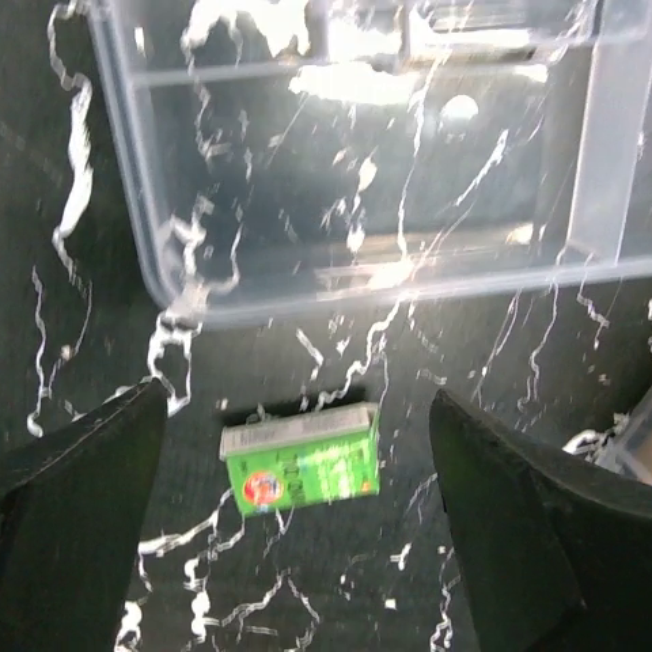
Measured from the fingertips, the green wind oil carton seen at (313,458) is 5.7 cm away.
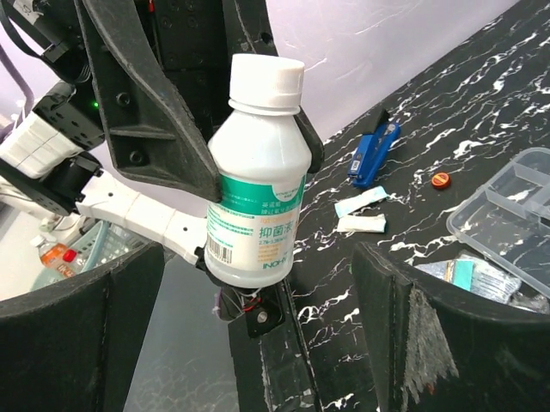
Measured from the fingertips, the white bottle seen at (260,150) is 4.4 cm away.
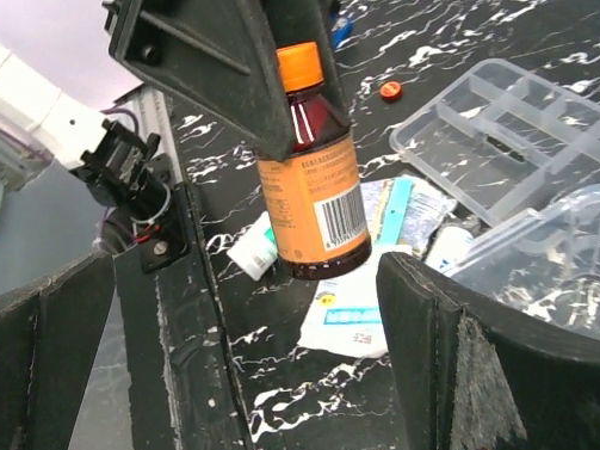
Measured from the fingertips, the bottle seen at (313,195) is 5.4 cm away.
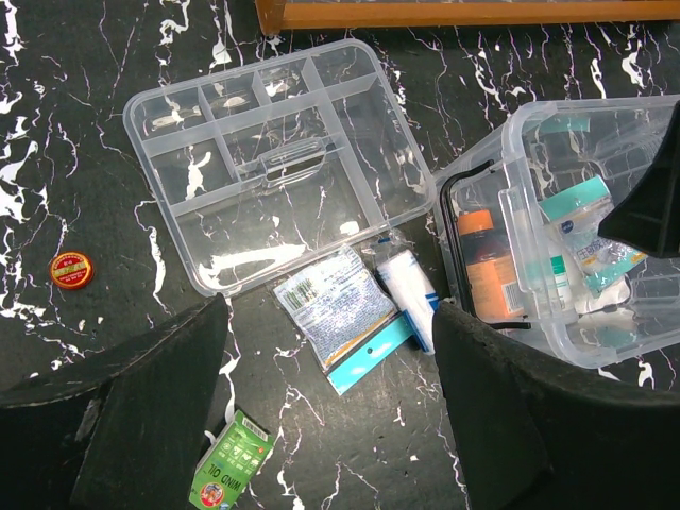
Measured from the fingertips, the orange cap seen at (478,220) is 22.2 cm away.
